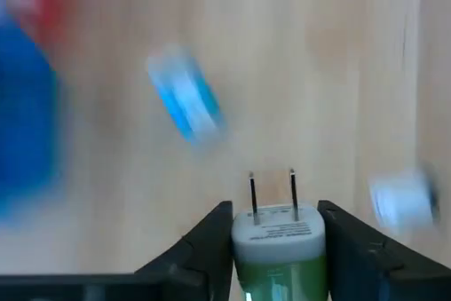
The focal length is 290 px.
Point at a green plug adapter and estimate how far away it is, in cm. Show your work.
Pixel: (278, 257)
Edges: (233, 246), (325, 243)
Size in pixels = sqrt((325 - 233)^2 + (246 - 243)^2) = 92 px
Physical size ≈ 2.6 cm
Depth = focal length * physical size / size in pixels = 290 * 2.6 / 92 = 8.2 cm
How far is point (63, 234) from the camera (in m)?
0.203
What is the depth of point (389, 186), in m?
0.208
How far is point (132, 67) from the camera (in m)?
0.206
